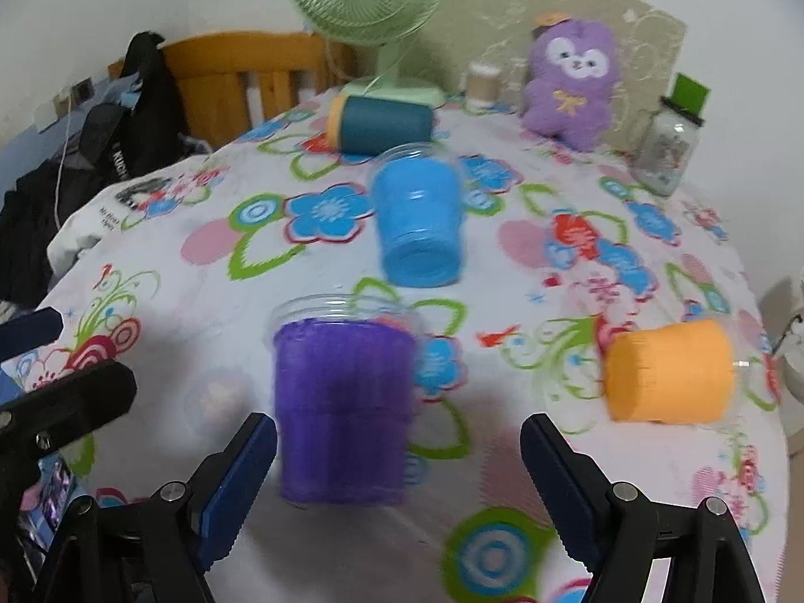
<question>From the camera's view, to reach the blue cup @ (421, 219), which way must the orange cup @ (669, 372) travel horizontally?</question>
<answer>Left.</answer>
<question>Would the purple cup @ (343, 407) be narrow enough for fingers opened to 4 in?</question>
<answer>Yep.</answer>
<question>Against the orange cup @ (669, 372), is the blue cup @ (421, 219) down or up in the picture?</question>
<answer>Up.</answer>
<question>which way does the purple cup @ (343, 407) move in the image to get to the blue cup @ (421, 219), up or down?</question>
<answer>Up.</answer>
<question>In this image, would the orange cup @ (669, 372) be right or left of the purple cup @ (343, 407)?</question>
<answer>Right.</answer>
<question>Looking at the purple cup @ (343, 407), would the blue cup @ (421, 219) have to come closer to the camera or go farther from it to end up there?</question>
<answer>Closer.</answer>
